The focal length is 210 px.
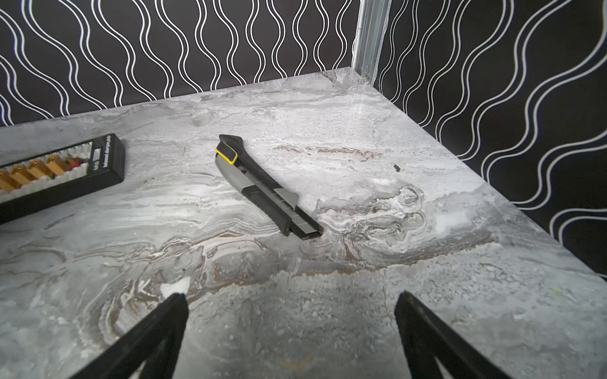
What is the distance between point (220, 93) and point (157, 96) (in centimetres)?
12.9

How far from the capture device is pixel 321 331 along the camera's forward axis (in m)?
0.136

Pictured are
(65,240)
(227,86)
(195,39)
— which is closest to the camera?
(65,240)

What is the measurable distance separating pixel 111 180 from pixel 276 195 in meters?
0.180

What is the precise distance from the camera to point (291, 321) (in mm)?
140

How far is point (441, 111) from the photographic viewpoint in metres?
0.309

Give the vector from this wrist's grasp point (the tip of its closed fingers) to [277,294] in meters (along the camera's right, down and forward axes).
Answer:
(-0.013, 0.022, 0.055)

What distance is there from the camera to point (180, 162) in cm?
24.8

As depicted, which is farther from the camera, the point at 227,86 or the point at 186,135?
the point at 227,86

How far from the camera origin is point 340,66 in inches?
17.47

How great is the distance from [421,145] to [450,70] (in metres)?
0.120

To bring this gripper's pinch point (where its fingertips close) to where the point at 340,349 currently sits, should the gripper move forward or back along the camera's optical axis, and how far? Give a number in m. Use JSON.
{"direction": "forward", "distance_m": 0.034}

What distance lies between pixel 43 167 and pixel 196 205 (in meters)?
0.164

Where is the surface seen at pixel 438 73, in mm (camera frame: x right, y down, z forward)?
(205, -149, 300)

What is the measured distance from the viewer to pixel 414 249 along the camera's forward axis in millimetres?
169

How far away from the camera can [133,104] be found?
0.377 meters

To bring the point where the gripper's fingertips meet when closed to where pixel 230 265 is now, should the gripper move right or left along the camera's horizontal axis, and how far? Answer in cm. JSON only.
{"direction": "left", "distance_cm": 5.1}

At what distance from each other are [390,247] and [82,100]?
0.510m

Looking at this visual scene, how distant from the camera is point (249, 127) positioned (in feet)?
0.945

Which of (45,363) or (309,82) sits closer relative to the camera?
(45,363)

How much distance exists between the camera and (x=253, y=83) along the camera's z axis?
377mm

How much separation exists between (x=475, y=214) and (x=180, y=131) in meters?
0.343

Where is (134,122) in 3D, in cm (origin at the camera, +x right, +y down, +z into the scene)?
(-23.1, -8.6, 30.7)

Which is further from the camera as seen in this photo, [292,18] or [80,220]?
[292,18]

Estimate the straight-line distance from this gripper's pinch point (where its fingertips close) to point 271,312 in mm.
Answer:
59

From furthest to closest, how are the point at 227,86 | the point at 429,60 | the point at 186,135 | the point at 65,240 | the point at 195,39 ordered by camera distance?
1. the point at 227,86
2. the point at 195,39
3. the point at 429,60
4. the point at 186,135
5. the point at 65,240

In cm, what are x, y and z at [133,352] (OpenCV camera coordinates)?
(-4.9, 4.8, 6.5)
